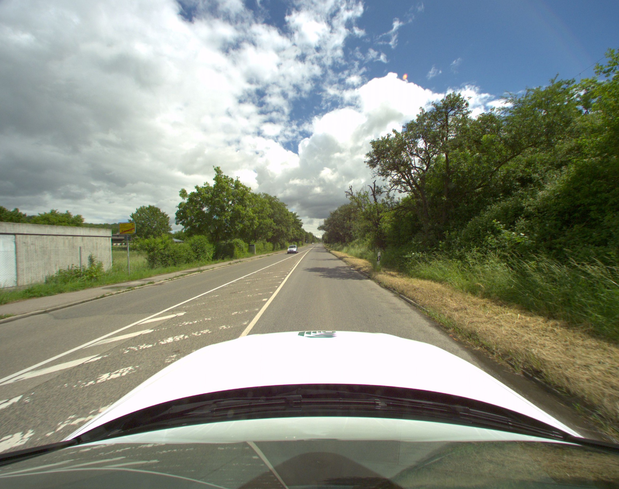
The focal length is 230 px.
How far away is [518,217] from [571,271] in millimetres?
4149

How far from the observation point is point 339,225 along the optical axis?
44.8 metres

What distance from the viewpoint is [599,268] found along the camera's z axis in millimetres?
4789

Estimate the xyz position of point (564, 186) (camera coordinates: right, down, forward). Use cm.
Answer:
(679, -152, 627)

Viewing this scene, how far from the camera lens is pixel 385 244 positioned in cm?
2167

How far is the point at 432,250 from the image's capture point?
12238 mm

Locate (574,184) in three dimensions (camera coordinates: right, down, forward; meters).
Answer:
(6.90, -1.52, 6.12)

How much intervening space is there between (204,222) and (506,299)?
25.0m

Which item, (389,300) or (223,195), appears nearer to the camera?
(389,300)

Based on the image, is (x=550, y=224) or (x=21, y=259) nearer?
(x=550, y=224)

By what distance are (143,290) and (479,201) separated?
53.5 ft

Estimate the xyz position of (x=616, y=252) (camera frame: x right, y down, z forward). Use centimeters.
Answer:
(725, 21, 554)

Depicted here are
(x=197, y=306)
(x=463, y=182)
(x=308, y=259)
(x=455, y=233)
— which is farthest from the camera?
(x=308, y=259)

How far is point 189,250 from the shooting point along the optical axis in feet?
67.0

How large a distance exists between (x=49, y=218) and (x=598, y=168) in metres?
77.6

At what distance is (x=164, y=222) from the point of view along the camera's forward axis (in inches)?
2759

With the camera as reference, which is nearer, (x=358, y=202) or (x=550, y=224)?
(x=550, y=224)

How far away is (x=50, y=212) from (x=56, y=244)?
191 ft

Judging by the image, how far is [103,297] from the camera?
8.22m

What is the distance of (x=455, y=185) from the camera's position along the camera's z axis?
44.0 ft

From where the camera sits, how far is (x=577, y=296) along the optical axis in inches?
165

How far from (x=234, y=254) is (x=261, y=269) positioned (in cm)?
1761

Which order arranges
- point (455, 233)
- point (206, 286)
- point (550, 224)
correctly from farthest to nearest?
point (455, 233)
point (206, 286)
point (550, 224)
